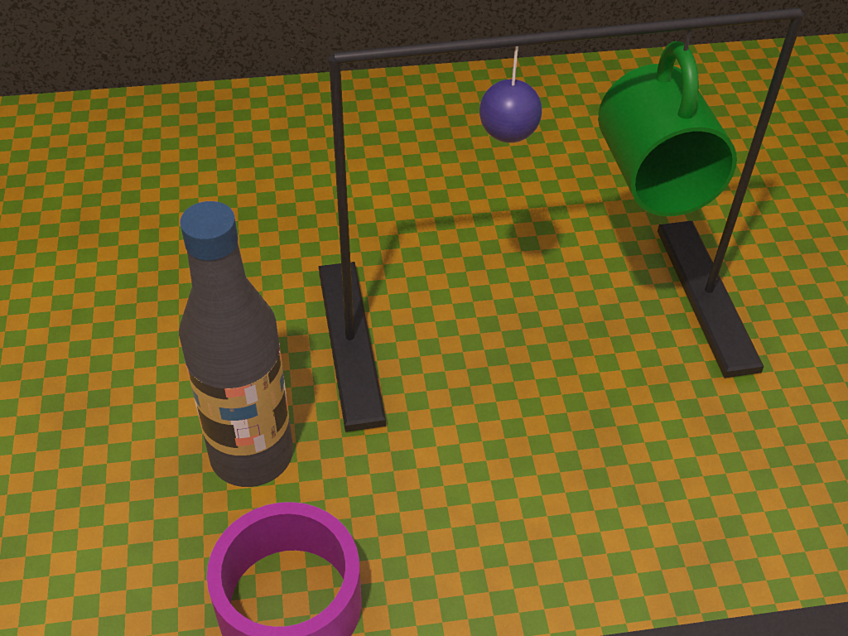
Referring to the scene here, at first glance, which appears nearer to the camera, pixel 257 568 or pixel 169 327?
pixel 257 568

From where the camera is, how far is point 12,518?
73.7 centimetres

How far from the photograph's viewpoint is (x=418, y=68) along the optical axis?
107.0 cm

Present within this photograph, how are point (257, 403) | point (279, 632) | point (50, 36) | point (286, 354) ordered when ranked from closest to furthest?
point (279, 632)
point (257, 403)
point (286, 354)
point (50, 36)

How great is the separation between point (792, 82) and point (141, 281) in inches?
25.76

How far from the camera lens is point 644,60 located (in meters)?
1.085

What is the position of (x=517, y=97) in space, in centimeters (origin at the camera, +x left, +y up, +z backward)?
(-5.8, 13.7, -66.9)

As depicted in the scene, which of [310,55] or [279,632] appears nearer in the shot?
[279,632]

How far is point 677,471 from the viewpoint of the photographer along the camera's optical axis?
0.770 metres

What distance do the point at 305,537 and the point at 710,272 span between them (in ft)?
1.247

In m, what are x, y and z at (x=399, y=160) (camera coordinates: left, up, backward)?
(0.022, 0.143, -0.981)

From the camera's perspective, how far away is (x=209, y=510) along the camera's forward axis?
0.743 meters

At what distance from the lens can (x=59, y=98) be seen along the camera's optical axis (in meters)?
1.030

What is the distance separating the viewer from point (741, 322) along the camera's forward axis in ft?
2.777

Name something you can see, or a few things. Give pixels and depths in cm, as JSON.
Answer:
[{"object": "mug", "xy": [657, 118], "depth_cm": 69.5}]

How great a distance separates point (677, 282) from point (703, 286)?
0.083 ft

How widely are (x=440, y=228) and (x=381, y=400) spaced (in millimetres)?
195

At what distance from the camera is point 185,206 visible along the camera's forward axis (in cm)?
93.8
